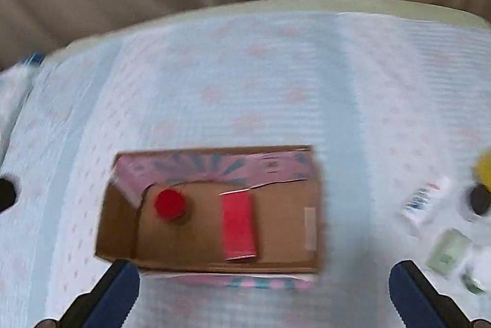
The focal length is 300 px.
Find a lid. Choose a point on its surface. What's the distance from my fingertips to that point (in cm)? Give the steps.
Where the fingertips would meet: pixel (264, 258), depth ≈ 12.9 cm
Lid: pixel (169, 204), depth ≈ 42.2 cm
Forward = object depth - fingertip depth = 42.2 - 12.9 = 29.3 cm
Right of the fingertips ≈ -13.7 cm
Down from the fingertips ≈ 0.5 cm
Distance = √(forward² + right² + down²) = √(29.3² + (-13.7)² + 0.5²) = 32.3 cm
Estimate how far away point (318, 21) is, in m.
0.581
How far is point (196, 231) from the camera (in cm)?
43.0
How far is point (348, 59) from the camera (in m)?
0.524
